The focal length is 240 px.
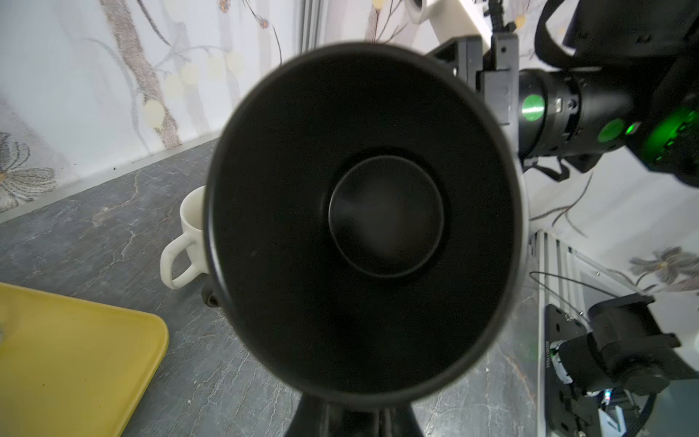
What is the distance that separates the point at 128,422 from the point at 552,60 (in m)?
0.456

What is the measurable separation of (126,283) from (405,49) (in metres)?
0.403

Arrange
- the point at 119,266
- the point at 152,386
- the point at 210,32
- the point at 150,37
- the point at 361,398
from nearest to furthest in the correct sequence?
1. the point at 361,398
2. the point at 152,386
3. the point at 119,266
4. the point at 150,37
5. the point at 210,32

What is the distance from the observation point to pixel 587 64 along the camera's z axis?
0.160 m

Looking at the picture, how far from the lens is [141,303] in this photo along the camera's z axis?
0.293 meters

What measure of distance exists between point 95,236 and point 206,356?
0.742 feet

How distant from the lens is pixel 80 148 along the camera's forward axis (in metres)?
0.377

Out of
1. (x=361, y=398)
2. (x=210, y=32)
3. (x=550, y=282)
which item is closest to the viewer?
(x=361, y=398)

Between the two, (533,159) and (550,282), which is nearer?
(533,159)

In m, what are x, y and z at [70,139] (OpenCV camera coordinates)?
(-0.430, -0.107, 0.364)

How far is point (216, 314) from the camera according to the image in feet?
1.008

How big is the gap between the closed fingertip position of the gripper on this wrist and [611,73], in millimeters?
221

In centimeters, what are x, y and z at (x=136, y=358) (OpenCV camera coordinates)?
(-23.5, 14.1, 25.7)

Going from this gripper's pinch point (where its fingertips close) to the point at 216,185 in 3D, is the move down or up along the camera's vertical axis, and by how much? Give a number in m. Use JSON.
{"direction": "up", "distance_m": 0.058}

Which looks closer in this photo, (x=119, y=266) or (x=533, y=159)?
(x=533, y=159)

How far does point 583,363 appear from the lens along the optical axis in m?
0.335

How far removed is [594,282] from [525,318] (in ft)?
0.853

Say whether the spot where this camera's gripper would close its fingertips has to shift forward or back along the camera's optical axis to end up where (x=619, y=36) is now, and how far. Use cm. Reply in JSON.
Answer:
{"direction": "forward", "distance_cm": 4.8}

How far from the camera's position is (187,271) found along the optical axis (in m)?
0.310

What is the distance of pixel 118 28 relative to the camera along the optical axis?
35.3 cm

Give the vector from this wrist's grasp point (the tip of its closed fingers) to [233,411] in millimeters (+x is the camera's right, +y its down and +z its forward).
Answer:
(-129, 140, 160)

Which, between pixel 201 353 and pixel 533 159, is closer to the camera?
pixel 533 159

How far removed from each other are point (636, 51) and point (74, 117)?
0.617m

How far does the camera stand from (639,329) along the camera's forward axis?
0.290m

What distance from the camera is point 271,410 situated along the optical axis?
26.2cm

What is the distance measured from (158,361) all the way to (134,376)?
2.0 centimetres

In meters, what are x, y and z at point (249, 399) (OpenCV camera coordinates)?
(-0.117, 0.186, 0.263)
